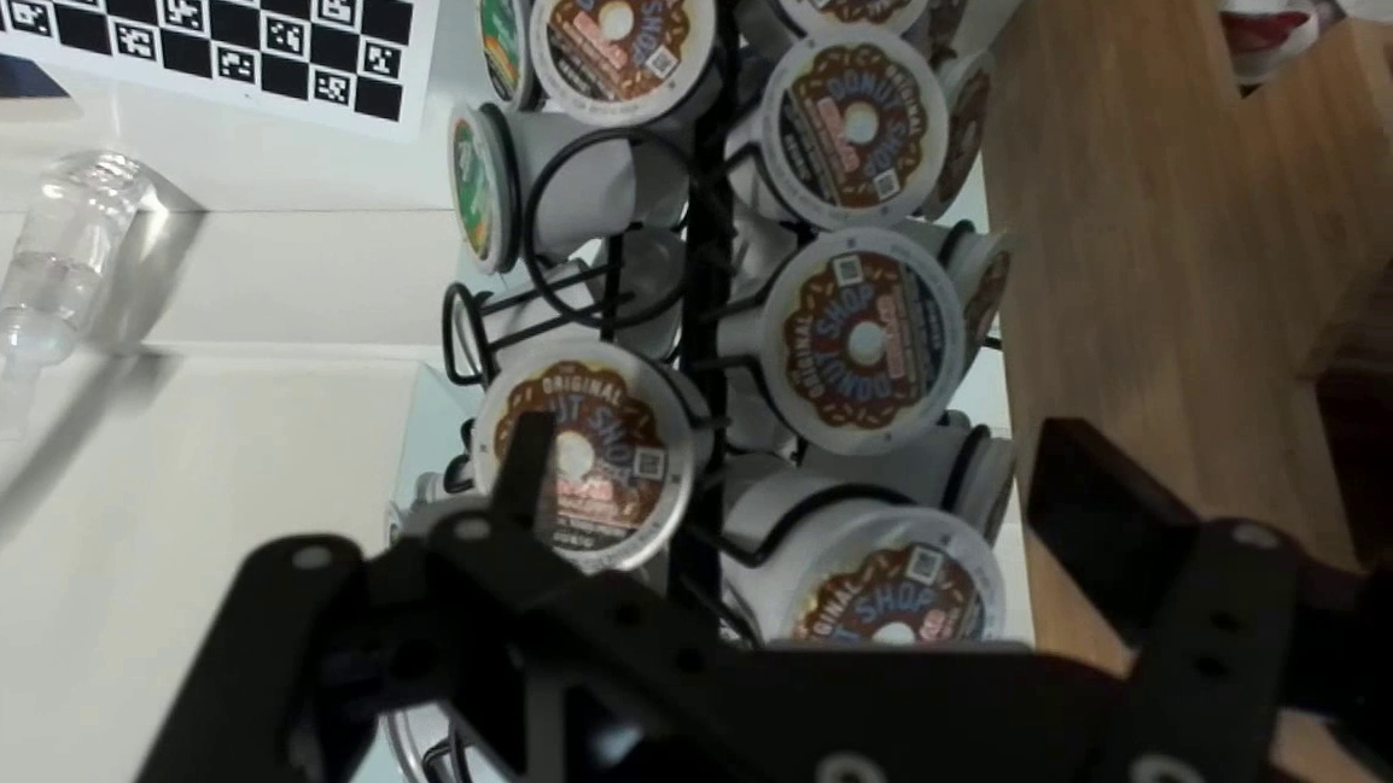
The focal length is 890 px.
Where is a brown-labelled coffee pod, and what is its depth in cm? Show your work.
Location: (622, 483)
Edge pixels: (497, 376), (682, 516)
Apparent size = √((682 − 497)² + (516 − 376)²) = 232 px
True size ≈ 4.9 cm
Depth = focal length × true size / apparent size = 890 × 4.9 / 232 = 18.8 cm
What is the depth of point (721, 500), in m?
0.199
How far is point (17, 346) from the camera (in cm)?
53.0
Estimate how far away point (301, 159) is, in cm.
55.1
